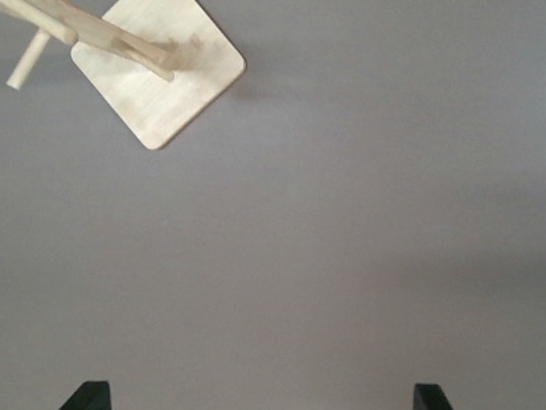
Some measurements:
The surface at (288, 343) and the surface at (177, 316) sit about 0.148 metres from each other.
Straight-line distance, the surface at (372, 17) to the surface at (105, 12): 0.324 metres.
The 3D distance between the surface at (181, 159) and the surface at (23, 355) comes to 0.355 metres.
